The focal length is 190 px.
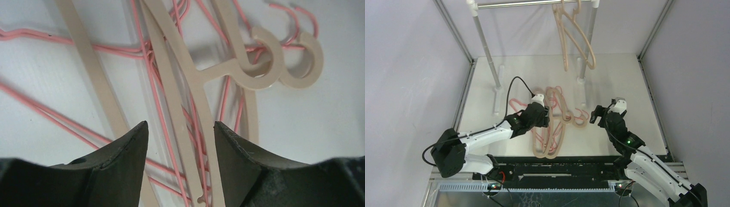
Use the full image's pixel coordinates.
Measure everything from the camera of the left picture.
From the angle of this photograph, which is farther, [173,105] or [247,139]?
[247,139]

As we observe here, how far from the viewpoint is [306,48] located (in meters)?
0.265

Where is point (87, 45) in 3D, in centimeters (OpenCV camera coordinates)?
(-11.0, -6.7, 21.0)

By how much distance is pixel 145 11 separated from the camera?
0.722 feet

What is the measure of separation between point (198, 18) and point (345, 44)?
0.238 meters

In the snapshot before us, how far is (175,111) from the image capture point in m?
0.229

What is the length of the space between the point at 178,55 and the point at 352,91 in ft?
0.938

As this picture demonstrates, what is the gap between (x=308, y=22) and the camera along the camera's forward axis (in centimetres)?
27.3

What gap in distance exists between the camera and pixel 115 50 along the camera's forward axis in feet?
0.733

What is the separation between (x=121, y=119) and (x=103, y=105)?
0.027 metres

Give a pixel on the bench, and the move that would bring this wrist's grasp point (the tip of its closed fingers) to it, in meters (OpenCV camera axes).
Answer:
(335, 129), offset (0.241, 0.022, 0.138)

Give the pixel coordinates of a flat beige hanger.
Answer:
(172, 99)

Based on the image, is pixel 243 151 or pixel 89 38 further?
pixel 89 38

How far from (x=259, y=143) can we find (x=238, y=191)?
0.644 feet

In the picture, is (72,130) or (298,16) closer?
(72,130)

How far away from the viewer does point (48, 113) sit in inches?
8.40

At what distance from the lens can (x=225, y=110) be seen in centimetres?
25.2

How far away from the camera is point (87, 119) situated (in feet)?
0.730

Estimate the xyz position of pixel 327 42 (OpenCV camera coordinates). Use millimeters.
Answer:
(220, -93, 279)
